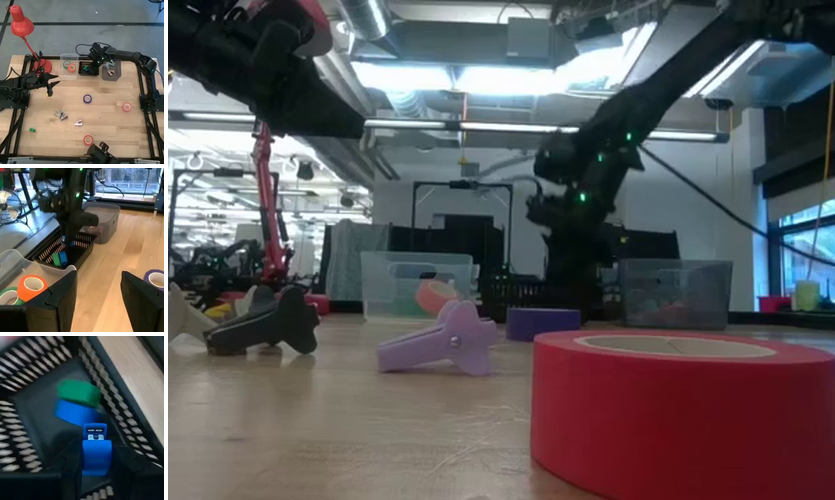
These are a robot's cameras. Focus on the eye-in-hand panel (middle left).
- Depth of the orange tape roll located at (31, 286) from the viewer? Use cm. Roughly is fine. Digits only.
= 32
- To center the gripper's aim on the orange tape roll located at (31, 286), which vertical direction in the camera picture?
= down
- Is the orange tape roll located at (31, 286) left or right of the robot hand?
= left
